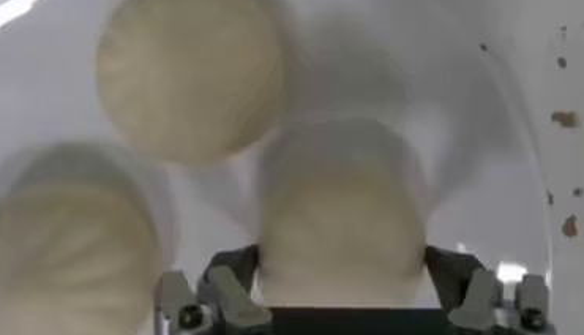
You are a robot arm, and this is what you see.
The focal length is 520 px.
Operator: I want to know how far pixel [537, 49] is from the camera.
A) 0.119 m
B) 0.252 m
Robot: B
Operator: Of pixel [256, 332] and pixel [62, 75], which lies nearer to the camera?
A) pixel [256, 332]
B) pixel [62, 75]
Robot: A
Operator: Tell me the distance from the viewpoint to pixel [357, 89].
A) 0.242 m
B) 0.532 m
C) 0.110 m
Robot: A
Operator: I need the actual distance from pixel [256, 332] to pixel [537, 49], not the on-screen one.
A) 0.416 m
B) 0.199 m
C) 0.095 m
Robot: B
Operator: What's the z-distance of pixel [474, 135] from the camera?
A) 0.713 m
B) 1.222 m
C) 0.416 m
D) 0.242 m
Robot: D
